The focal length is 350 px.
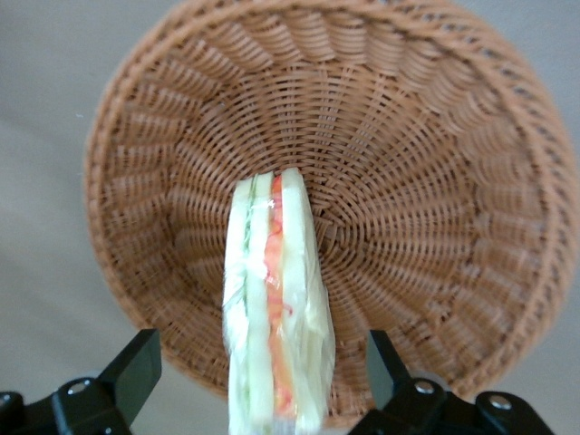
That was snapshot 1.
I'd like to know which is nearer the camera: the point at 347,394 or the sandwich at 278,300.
the sandwich at 278,300
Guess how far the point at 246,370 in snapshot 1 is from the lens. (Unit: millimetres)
about 180 mm
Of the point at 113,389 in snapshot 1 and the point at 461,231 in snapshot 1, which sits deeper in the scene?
the point at 461,231 in snapshot 1
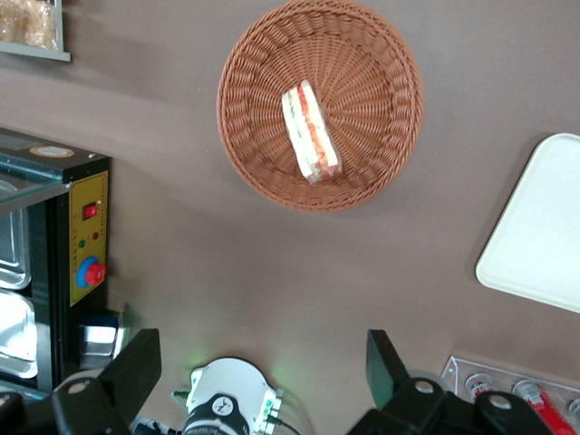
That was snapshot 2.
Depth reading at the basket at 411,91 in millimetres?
about 473 mm
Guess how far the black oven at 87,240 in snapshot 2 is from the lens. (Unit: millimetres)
about 610 mm
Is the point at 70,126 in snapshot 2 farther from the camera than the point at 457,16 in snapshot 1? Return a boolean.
true
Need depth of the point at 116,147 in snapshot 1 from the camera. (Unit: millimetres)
about 219 mm
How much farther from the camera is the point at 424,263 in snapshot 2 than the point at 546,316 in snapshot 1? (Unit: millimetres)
421 mm
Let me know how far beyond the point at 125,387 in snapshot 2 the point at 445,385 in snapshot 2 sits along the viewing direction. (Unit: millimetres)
about 567 mm
